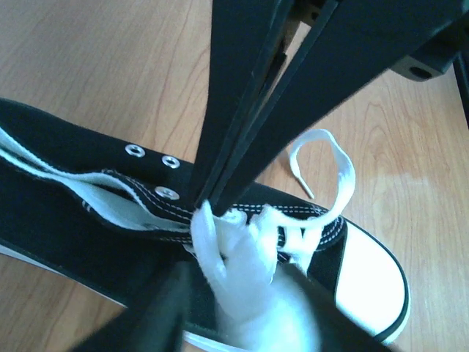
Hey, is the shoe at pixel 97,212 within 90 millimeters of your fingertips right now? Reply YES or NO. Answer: YES.
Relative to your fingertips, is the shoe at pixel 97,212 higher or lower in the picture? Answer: Higher.
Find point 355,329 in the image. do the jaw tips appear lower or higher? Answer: Higher.
